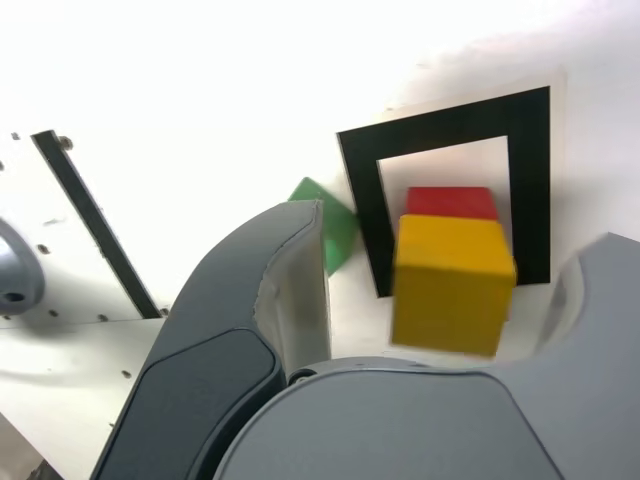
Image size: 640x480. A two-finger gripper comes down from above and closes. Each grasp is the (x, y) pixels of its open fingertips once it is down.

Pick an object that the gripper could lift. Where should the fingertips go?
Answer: [[370, 264], [523, 271]]

